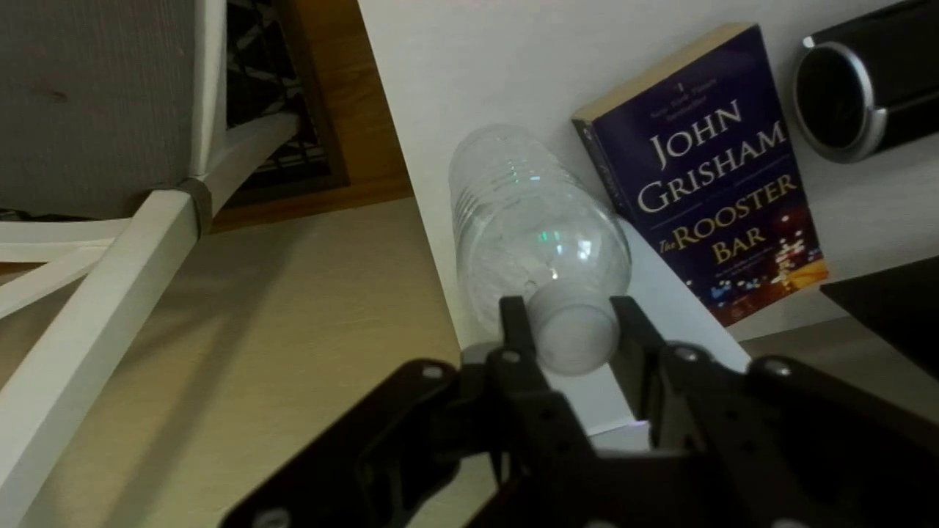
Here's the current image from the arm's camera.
What's the actual width across the dark blue book (cm)? Digits only.
10.5
Quick check: how far is the dark blue book at x=712, y=176 from the bottle at x=535, y=220 (cm)? Digits only.
19.6
